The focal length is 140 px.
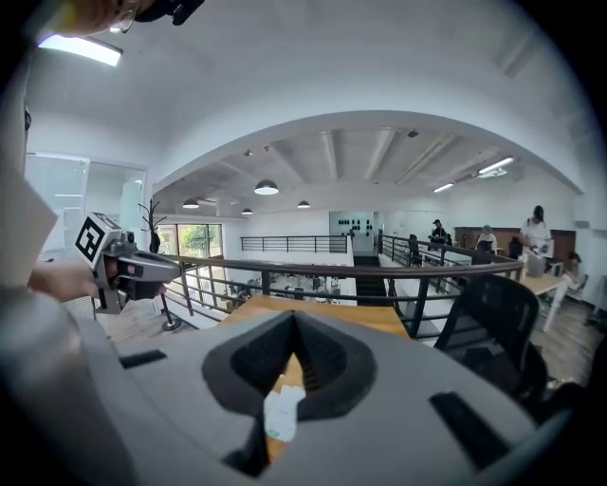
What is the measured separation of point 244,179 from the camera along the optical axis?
5.630 m

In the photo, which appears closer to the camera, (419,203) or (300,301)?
(300,301)

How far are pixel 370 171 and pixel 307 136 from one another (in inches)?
129.29

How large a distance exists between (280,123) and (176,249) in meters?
6.987

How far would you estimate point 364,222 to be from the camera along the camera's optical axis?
6390 mm

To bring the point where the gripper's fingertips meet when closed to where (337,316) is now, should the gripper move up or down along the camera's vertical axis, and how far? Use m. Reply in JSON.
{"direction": "down", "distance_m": 0.395}

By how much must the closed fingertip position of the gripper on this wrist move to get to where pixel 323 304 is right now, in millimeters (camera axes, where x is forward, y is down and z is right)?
(834, 384, 210)

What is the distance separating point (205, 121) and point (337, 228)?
638.3 cm

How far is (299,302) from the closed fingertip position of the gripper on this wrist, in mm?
960

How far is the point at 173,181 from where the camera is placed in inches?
69.04

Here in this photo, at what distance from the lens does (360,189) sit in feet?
19.578

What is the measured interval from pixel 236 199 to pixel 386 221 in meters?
7.094

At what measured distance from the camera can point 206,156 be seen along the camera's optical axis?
1.301 m

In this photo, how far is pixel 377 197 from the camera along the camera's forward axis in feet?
18.956

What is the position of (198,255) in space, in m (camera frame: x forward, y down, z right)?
(6.199, 0.685, -4.688)

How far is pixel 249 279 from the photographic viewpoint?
5.682 metres

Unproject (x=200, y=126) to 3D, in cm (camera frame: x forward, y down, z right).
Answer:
(125.8, -139.5, -114.1)

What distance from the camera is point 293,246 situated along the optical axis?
6.895 meters

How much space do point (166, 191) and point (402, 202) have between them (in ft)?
31.989

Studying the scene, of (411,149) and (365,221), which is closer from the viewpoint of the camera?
(411,149)

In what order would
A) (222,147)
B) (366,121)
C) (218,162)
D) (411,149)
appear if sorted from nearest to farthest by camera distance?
1. (366,121)
2. (222,147)
3. (411,149)
4. (218,162)

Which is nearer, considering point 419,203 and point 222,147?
point 222,147

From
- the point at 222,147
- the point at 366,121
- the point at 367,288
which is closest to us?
the point at 366,121

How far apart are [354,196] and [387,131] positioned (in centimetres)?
357.2

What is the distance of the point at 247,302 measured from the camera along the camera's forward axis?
973 mm

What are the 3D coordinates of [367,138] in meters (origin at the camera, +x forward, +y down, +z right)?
(3.142, -2.825, 1.978)

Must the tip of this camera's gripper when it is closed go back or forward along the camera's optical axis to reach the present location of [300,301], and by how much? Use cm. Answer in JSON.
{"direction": "forward", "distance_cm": 89.3}
